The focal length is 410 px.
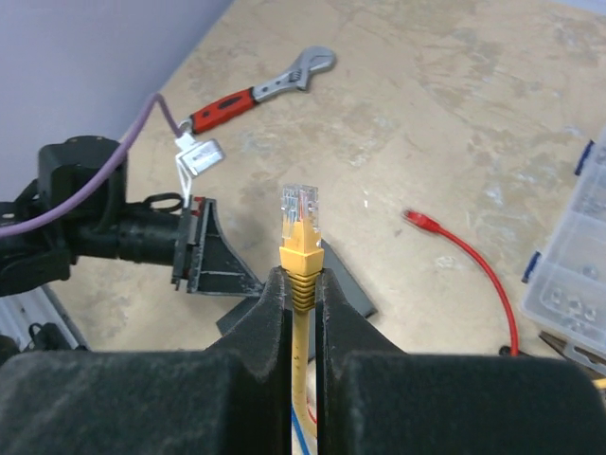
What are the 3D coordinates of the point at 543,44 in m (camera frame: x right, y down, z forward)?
(0.275, -0.210, 0.464)

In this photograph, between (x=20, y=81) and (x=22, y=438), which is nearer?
(x=22, y=438)

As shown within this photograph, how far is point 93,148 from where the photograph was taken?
0.368m

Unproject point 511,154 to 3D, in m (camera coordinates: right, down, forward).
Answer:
(0.224, -0.079, 0.436)

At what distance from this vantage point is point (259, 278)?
0.502 m

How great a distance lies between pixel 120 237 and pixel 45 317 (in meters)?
0.322

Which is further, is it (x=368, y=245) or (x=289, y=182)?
(x=289, y=182)

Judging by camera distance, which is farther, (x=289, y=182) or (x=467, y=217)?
(x=289, y=182)

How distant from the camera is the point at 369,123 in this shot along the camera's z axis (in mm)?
516

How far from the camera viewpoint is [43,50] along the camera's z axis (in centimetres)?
58.6

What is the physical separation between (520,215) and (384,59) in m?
0.269

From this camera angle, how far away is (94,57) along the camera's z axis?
637 mm

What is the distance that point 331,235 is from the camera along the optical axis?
0.485m

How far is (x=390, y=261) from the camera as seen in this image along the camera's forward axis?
448 millimetres

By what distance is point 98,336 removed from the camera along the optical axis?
570mm

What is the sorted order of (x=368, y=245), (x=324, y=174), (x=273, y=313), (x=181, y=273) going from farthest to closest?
(x=324, y=174)
(x=368, y=245)
(x=181, y=273)
(x=273, y=313)

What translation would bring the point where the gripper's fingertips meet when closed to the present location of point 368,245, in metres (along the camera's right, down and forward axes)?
(0.074, -0.008, 0.316)

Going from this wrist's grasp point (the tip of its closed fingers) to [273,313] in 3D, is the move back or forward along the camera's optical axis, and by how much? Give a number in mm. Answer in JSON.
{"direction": "back", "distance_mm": 50}

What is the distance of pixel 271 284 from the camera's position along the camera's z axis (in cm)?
12.3

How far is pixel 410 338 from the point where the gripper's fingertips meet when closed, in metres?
0.300

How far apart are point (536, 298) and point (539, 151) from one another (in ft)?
0.545

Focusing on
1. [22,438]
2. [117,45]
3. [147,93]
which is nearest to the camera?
[22,438]

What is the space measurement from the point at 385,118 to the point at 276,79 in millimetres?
175

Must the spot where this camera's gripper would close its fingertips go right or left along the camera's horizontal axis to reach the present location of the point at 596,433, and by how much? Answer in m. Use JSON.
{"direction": "right", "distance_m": 0.021}

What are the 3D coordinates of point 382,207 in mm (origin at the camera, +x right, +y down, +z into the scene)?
(91, -23, 473)

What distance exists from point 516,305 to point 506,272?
0.110ft

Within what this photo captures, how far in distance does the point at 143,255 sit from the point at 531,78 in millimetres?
463
